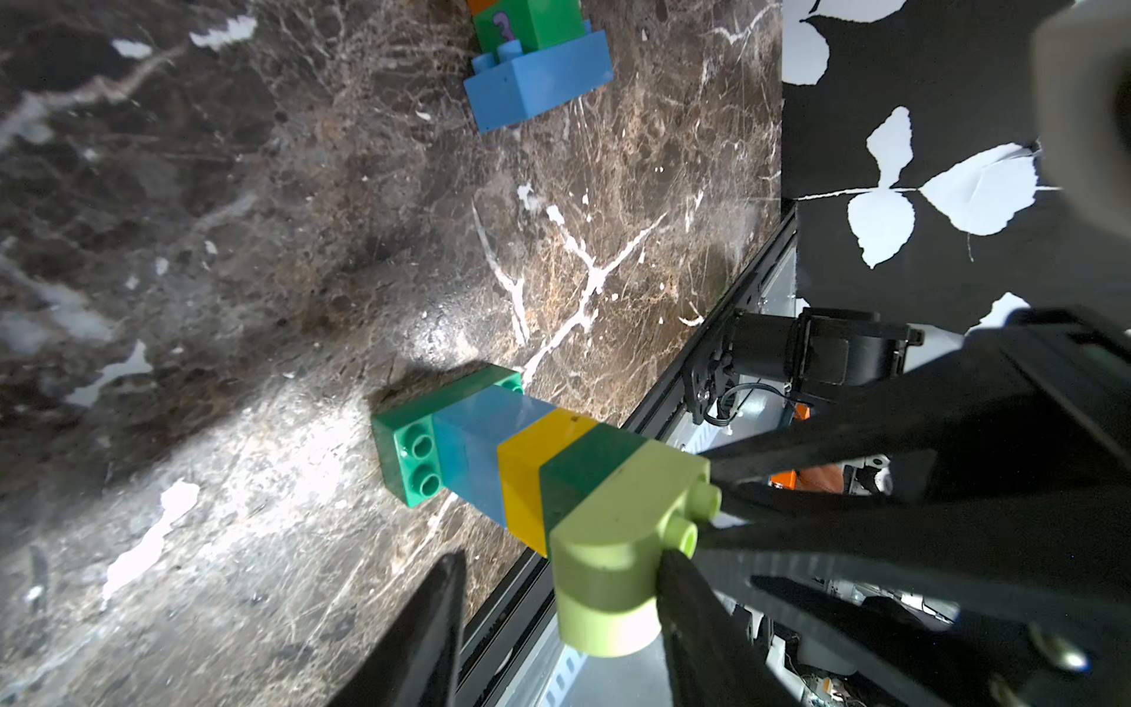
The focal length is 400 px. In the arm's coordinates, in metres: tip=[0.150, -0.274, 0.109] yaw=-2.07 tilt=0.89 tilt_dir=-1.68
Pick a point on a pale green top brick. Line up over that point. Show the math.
Pale green top brick: at (611, 550)
Going straight down, the gripper lands at: (556, 567)
Offset right in the picture: about 0.003 m
Offset up in the picture: about 0.009 m
Picture right, in the arm's axes = (cos(yaw), sin(yaw)) = (cos(-2.07), sin(-2.07)) = (-0.479, -0.878)
Picture up, in the arm's axes = (-sin(yaw), cos(yaw)) = (0.878, -0.479)
Move = offset right * picture right + offset up * picture up = 0.003 * (-0.479, -0.878) + 0.009 * (0.878, -0.479) = (0.006, -0.007) m
Target = tip + move = (0.150, -0.274) + (0.006, -0.007) = (0.156, -0.281) m
Length of the move = sqrt(0.006^2 + (-0.007)^2) = 0.009 m
Lined up before moving (within 0.02 m)? 0.009 < 0.02, so yes
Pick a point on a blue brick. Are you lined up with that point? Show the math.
Blue brick: at (538, 79)
Going straight down, the gripper lands at: (556, 567)
Offset right in the picture: about 0.059 m, after correcting for the viewing angle (in raw pixels, the point is left of the landing spot)
Offset up in the picture: about 0.134 m
Picture right, in the arm's axes = (cos(yaw), sin(yaw)) = (cos(-2.07), sin(-2.07)) = (-0.479, -0.878)
Picture up, in the arm's axes = (-sin(yaw), cos(yaw)) = (0.878, -0.479)
Move = offset right * picture right + offset up * picture up = 0.059 * (-0.479, -0.878) + 0.134 * (0.878, -0.479) = (0.089, -0.116) m
Target = tip + move = (0.150, -0.274) + (0.089, -0.116) = (0.239, -0.390) m
Length of the move = sqrt(0.089^2 + (-0.116)^2) = 0.146 m
Lined up (within 0.02 m)? 0.146 >= 0.02, so no
